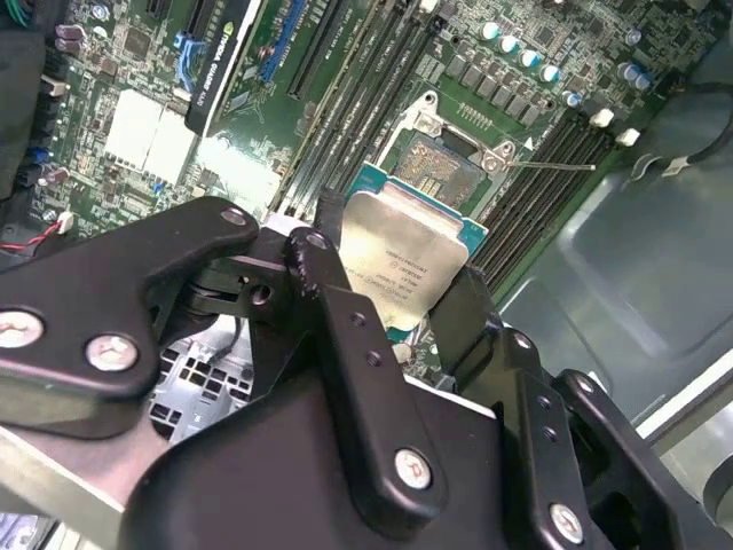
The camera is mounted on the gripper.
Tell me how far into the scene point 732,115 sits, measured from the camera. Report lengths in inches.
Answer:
about 8.4 in
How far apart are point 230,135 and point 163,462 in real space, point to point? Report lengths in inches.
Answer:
about 9.7 in
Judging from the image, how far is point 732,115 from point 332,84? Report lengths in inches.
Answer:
about 7.9 in
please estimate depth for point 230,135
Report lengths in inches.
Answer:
about 10.7 in
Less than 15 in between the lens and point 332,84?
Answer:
yep
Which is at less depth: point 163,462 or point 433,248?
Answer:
point 163,462
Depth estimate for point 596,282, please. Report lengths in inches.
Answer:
about 9.9 in
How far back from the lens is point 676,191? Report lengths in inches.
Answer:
about 9.1 in
